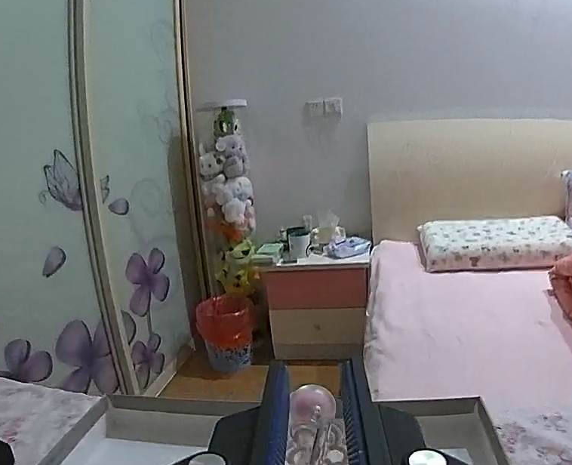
<question>I'd like the distance from the camera to point (235, 290). Report lengths in meters.</question>
<answer>~2.13 meters</answer>
<question>Would point (392, 267) be farther from the viewpoint than point (325, 173)?</question>
<answer>no</answer>
<question>Could you check if point (450, 6) is closer to the camera than 1 meter?</question>
<answer>no</answer>
<question>Please tell me the depth of point (427, 41) as seen from the camera. Report lengths in meters.</question>
<answer>~1.97 meters</answer>
